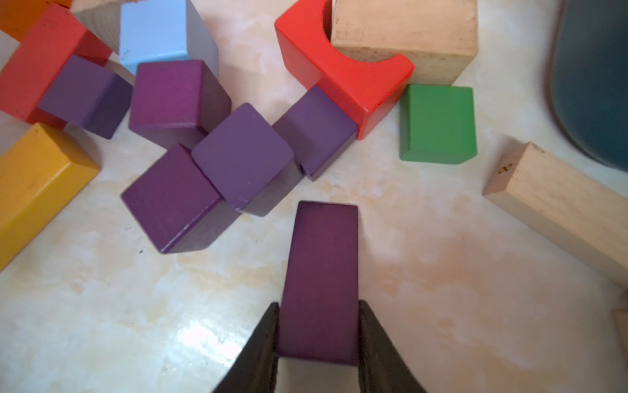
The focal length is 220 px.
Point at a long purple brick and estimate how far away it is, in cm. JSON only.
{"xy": [317, 333], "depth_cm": 7.9}
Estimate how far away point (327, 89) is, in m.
0.099
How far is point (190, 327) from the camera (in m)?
0.101
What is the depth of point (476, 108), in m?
0.115
